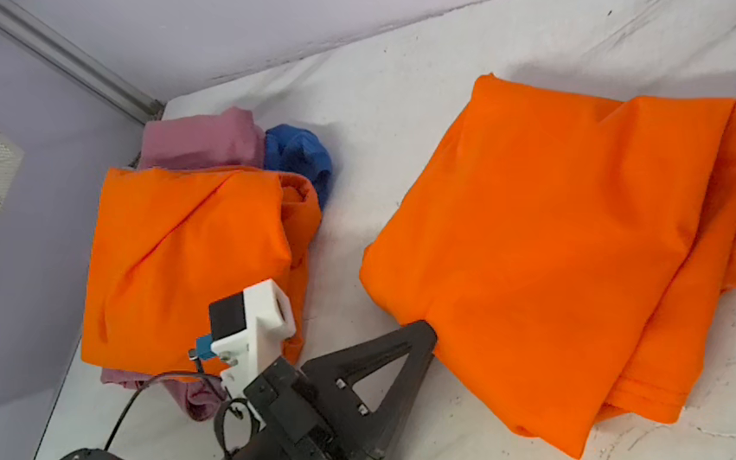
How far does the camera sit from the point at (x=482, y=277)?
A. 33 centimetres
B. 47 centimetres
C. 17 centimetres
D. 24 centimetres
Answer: A
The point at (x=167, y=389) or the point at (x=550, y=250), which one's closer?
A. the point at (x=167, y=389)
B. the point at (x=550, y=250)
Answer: B
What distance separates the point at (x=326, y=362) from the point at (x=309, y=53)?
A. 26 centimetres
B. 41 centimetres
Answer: B
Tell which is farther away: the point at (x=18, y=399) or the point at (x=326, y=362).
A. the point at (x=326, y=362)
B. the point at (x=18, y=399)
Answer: B
